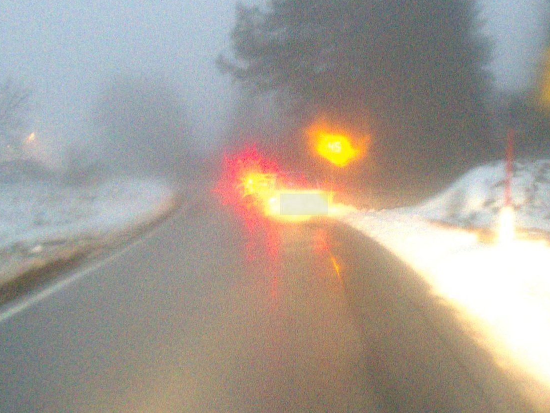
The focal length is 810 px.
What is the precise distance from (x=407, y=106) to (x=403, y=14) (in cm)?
341

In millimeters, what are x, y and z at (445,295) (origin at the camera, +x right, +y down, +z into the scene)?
(2114, 1052, 9924)

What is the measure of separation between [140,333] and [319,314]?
1851mm

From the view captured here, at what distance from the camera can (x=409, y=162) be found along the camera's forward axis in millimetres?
26470

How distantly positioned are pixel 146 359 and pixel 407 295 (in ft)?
13.2

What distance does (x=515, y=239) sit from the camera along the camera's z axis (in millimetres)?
10588

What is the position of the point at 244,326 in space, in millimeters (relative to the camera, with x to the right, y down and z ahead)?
(-292, 1111, 7982)

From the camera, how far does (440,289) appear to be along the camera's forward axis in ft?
33.1

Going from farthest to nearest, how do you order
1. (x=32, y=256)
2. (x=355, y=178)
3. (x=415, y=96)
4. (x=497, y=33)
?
(x=355, y=178)
(x=415, y=96)
(x=32, y=256)
(x=497, y=33)

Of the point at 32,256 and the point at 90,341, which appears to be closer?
the point at 90,341

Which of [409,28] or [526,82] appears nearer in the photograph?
[526,82]

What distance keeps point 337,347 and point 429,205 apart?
1589cm

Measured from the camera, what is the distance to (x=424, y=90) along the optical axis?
2653 cm

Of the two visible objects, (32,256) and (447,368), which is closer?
(447,368)

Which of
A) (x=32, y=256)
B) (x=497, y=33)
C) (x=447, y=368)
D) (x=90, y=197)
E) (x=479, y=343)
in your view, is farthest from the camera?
(x=90, y=197)

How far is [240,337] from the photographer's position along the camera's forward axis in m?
7.48

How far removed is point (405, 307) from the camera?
8.95 meters

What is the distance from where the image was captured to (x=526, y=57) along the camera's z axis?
7858 millimetres

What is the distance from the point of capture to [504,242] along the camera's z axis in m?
10.7

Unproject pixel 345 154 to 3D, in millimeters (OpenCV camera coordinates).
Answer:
(2755, -1960, 31519)

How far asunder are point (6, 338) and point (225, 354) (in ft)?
7.19

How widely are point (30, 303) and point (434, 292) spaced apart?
189 inches

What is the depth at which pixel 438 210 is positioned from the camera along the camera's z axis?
64.2ft
